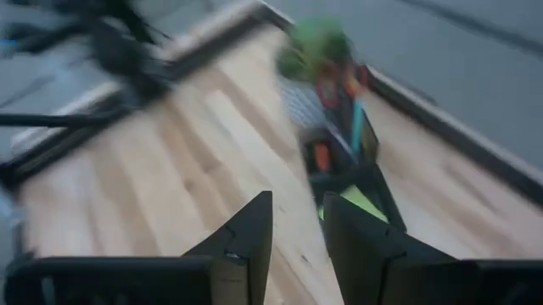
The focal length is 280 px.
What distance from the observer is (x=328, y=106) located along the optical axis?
407mm

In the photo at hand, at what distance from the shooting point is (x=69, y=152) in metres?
0.641

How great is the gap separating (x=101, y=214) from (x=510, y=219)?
2.215 ft

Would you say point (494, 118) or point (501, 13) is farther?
point (501, 13)

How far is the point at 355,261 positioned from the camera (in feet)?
0.247

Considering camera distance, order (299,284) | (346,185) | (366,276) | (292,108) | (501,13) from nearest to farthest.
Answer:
(366,276) → (299,284) → (346,185) → (292,108) → (501,13)

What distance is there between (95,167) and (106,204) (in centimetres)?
11.0

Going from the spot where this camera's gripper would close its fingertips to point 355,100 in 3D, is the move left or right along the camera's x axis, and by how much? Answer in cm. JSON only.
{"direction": "right", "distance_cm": 10.9}

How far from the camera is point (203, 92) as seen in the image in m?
0.643

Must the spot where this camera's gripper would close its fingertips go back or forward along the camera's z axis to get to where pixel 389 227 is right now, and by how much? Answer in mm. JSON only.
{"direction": "back", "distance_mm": 34}

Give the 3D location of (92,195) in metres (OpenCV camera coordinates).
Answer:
(-0.369, 0.086, 0.558)

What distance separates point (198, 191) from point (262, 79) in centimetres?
28.8

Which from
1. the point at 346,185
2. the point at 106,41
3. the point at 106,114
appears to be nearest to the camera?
the point at 346,185

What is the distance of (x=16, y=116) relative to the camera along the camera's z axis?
21.37 inches

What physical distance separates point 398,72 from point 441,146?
1.333 m

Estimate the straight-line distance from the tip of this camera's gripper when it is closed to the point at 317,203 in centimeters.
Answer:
34.0

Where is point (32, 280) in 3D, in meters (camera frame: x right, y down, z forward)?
(-0.032, 0.017, 0.036)

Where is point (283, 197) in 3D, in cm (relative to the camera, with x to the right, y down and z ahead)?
(1.9, 7.4, 46.2)

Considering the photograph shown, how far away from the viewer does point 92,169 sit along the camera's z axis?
0.595m

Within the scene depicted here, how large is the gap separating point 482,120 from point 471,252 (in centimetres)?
127.0

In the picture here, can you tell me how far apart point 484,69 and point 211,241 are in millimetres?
1893

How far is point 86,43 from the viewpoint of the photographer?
0.540 metres

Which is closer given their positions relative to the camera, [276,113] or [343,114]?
[343,114]

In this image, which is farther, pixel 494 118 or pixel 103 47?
pixel 494 118

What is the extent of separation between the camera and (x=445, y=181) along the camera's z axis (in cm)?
41.7

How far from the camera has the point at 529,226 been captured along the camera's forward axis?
0.362 m

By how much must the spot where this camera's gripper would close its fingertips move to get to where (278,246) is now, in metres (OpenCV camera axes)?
(-0.001, 0.125, 0.314)
